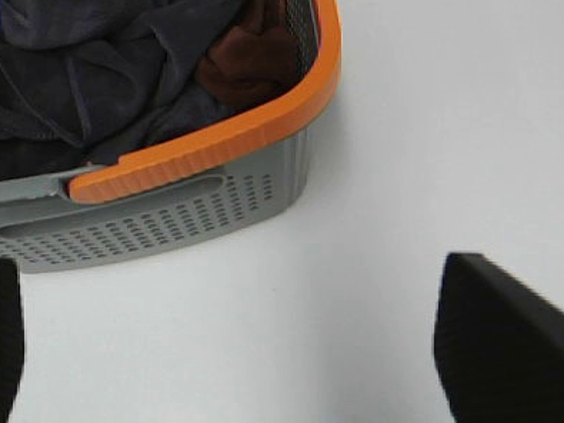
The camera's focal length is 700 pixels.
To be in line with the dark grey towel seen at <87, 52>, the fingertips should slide 87 mm to the left.
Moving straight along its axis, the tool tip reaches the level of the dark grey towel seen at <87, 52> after 351 mm.
